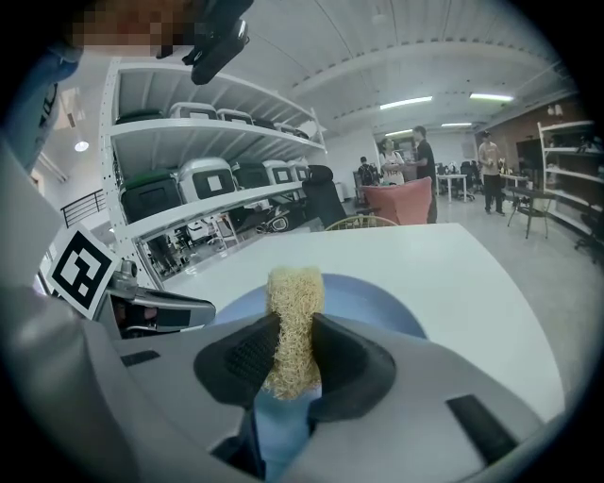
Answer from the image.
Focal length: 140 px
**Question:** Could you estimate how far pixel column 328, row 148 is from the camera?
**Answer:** 452.2 centimeters

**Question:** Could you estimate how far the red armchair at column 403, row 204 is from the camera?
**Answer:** 108.8 centimeters

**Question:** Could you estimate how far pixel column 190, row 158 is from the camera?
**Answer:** 80.8 centimeters

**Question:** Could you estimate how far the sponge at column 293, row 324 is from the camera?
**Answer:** 9.9 centimeters

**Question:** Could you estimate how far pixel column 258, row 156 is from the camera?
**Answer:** 130.1 centimeters

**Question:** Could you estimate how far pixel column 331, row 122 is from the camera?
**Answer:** 336.3 centimeters

